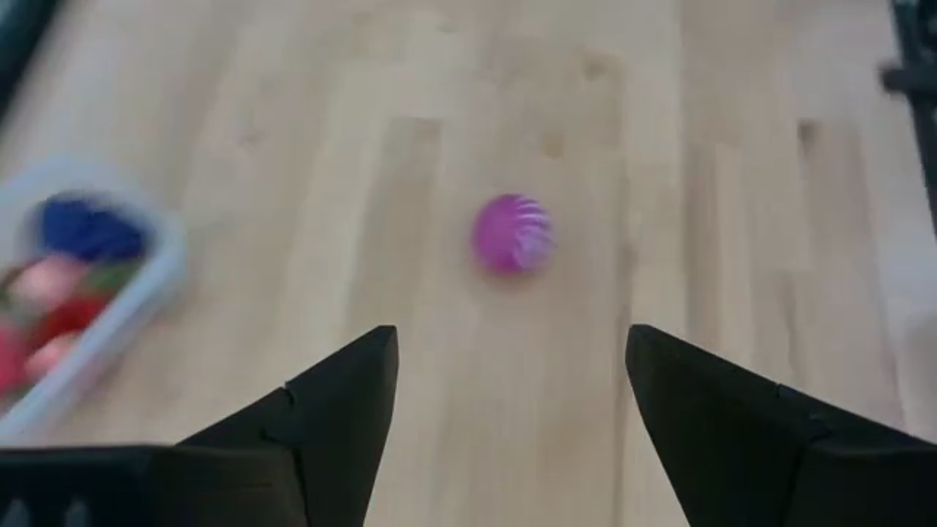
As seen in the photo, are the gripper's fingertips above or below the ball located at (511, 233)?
below

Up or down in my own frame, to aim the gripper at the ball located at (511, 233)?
down

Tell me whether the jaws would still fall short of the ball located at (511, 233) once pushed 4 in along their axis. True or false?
true

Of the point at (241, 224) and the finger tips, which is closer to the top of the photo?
the point at (241, 224)

